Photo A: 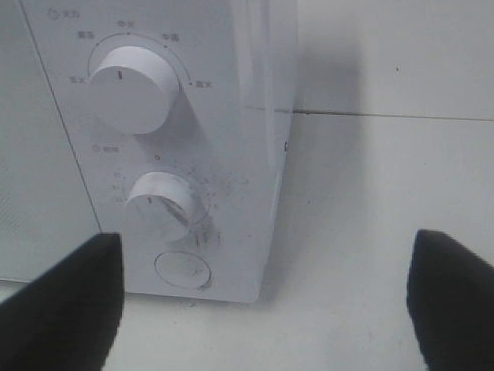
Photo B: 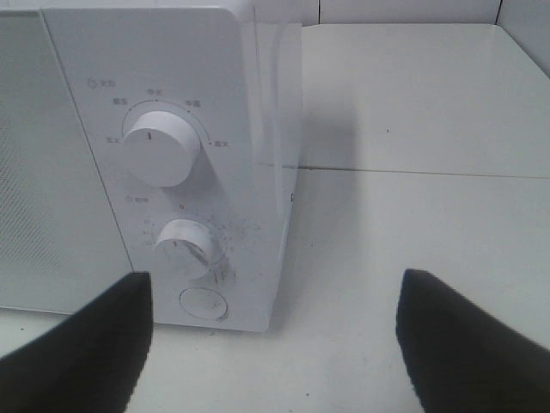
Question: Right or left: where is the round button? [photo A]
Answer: Left.

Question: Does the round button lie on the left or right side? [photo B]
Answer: Left.

